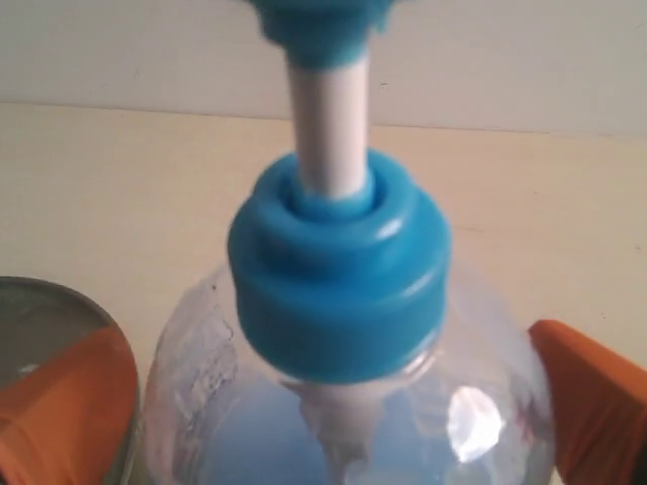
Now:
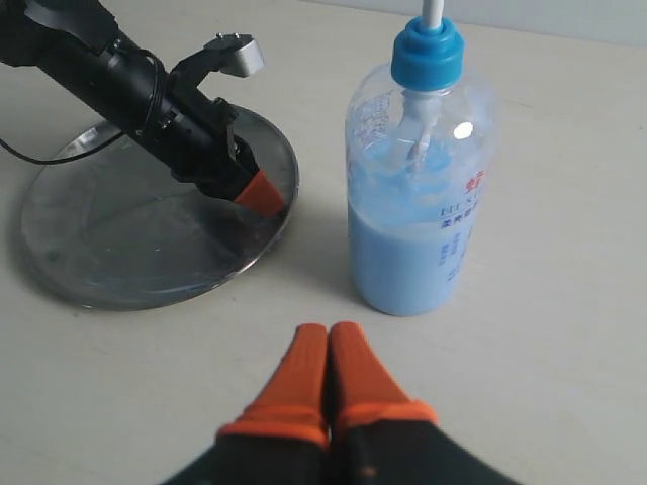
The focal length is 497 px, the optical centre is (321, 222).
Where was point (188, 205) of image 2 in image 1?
out of view
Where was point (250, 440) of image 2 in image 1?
on the gripper
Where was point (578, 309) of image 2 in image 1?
out of view
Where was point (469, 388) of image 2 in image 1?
out of view
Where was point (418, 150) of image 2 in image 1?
out of view
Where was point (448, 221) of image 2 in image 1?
out of view
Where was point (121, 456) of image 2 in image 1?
out of view
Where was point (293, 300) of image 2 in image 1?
out of view
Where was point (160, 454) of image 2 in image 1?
out of view
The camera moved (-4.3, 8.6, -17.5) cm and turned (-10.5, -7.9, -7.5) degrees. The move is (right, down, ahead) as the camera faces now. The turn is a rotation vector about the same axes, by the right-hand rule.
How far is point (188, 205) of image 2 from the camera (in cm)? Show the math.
Match in image 1: out of view, so can't triangulate
Depth by eye ≈ 47.1 cm
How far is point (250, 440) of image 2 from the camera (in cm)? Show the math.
Match in image 1: it moves with the camera, so can't triangulate
Depth by eye ≈ 7.2 cm
